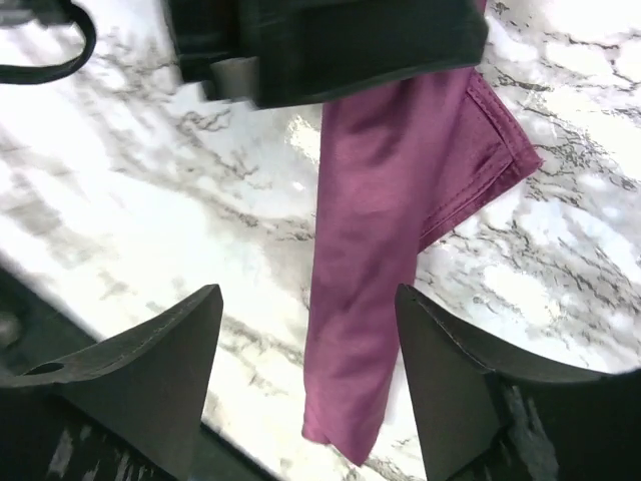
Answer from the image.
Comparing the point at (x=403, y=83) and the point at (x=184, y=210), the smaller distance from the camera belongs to the point at (x=403, y=83).
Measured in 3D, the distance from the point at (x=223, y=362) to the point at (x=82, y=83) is 19.0 cm.
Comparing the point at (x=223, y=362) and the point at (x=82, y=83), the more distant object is the point at (x=223, y=362).
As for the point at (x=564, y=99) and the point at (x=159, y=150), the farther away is the point at (x=159, y=150).
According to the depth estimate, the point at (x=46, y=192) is 26.1 cm from the camera.
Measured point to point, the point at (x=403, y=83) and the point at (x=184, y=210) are 14.1 cm apart.
